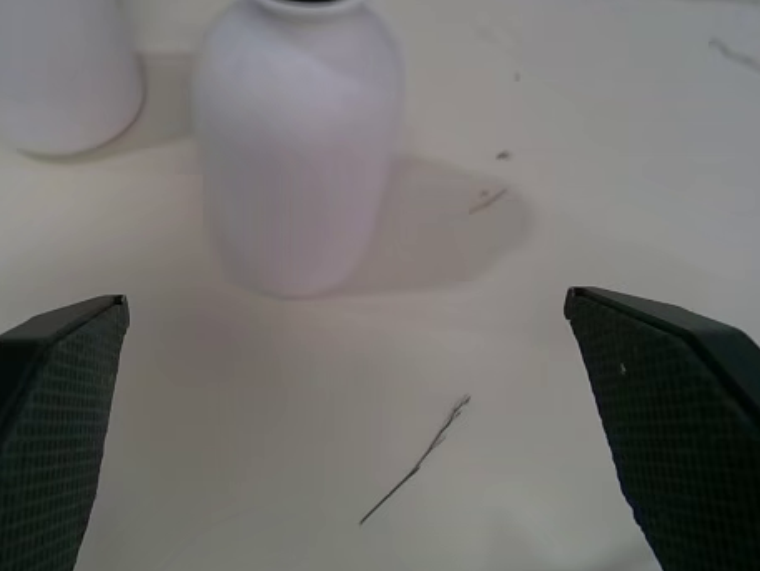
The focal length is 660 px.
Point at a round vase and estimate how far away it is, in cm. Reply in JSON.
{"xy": [296, 92], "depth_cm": 20.2}
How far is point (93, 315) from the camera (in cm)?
9.0
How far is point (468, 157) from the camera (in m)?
0.338
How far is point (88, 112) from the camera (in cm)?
29.7
